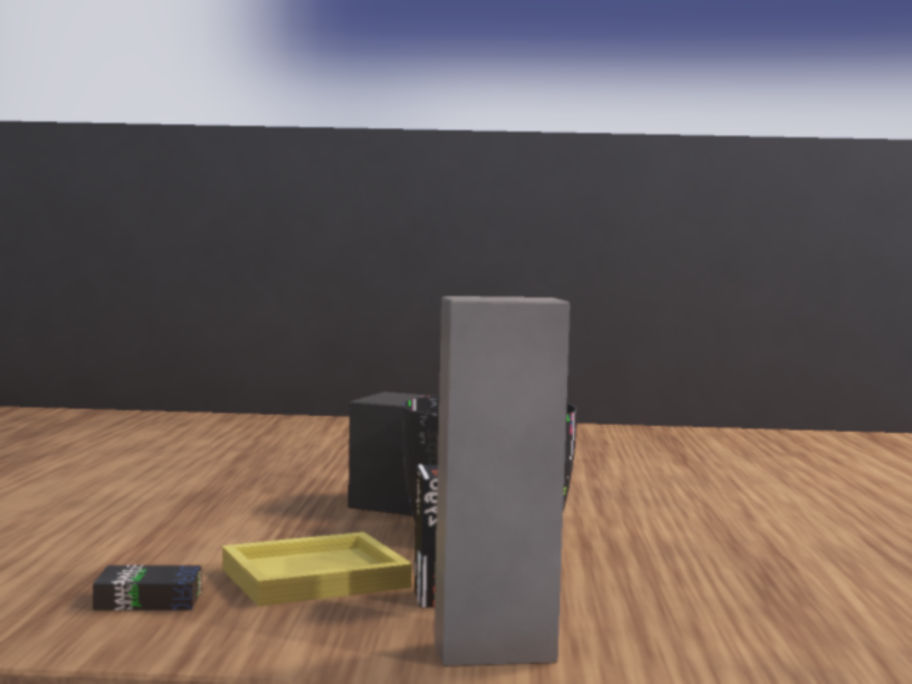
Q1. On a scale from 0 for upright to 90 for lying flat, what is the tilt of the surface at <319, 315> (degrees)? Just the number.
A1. 0

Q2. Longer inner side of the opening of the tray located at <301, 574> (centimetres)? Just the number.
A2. 8

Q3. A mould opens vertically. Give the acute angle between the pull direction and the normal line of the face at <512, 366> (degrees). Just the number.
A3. 90

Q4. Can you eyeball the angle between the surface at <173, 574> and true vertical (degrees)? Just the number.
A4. 90

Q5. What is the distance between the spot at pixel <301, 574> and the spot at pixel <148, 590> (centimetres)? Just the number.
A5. 8

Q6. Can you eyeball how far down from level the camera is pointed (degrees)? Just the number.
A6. 5

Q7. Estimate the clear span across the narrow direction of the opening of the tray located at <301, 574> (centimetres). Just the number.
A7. 6

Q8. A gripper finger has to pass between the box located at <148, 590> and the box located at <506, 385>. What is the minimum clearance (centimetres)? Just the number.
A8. 13

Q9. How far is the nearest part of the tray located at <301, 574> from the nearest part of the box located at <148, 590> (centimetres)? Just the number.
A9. 2

